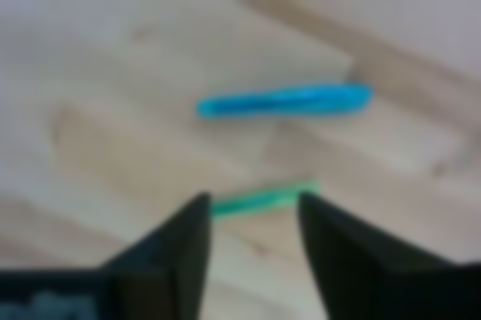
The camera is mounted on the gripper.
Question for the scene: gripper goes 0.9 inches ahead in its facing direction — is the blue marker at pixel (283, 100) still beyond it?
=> Yes.
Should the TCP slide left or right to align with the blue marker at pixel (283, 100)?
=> Right.
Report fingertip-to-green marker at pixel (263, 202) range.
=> ~2.7 inches.
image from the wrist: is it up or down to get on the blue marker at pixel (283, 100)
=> Up.
